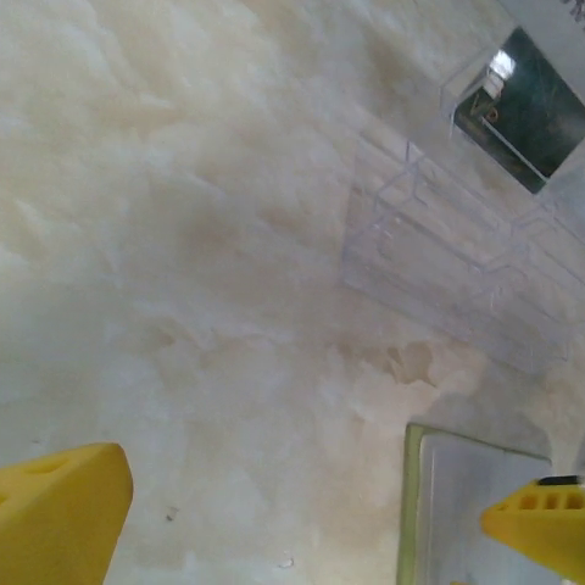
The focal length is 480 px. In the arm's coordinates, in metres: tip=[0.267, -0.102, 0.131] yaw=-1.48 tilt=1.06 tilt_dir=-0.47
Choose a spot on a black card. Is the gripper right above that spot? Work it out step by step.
Black card: at (524, 110)
Spot straight below the gripper: (142, 475)
Gap right in the image ≈ 0.132 m
Gap up in the image ≈ 0.186 m
Image right, in the arm's axes = (cos(yaw), sin(yaw)) = (cos(-1.48), sin(-1.48)) = (0.091, -0.996)
Image up, in the arm's axes = (-sin(yaw), cos(yaw)) = (0.996, 0.091)
Move = gap right × image right + gap up × image up = 0.132 × (0.091, -0.996) + 0.186 × (0.996, 0.091) = (0.197, -0.115) m
Goal = tip + move = (0.267, -0.102) + (0.197, -0.115) = (0.464, -0.217) m
Distance to move = √(0.197² + (-0.115)²) = 0.228 m
Lined up (within 0.02 m)? 0.228 ≥ 0.02, so no
